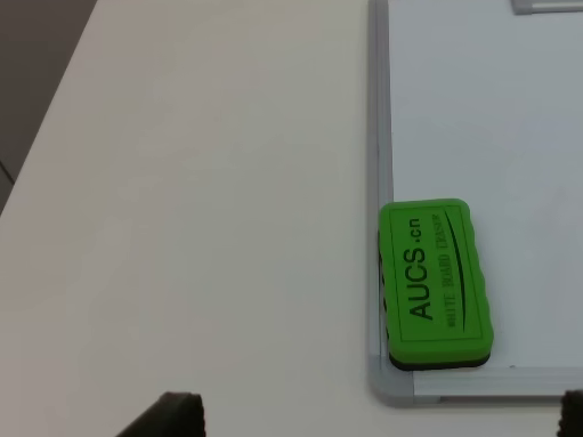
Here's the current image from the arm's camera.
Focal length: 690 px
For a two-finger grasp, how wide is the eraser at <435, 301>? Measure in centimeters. approximately 5.8 centimeters
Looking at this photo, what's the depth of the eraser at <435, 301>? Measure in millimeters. approximately 390 millimeters
